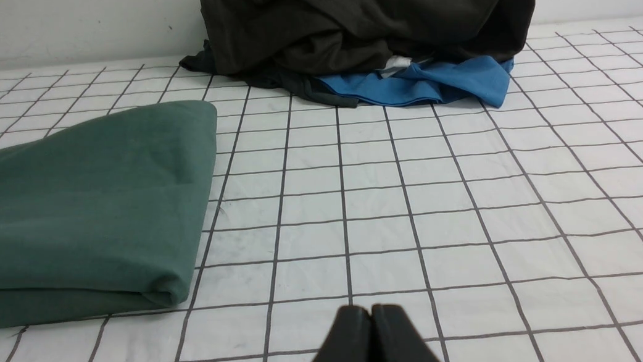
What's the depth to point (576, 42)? The depth of point (576, 42) is 69.4 centimetres.
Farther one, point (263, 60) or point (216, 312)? From the camera's viewpoint, the farther of point (263, 60) and point (216, 312) is point (263, 60).
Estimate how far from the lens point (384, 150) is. From the look of it, point (384, 150) is 48.4 centimetres from the camera.
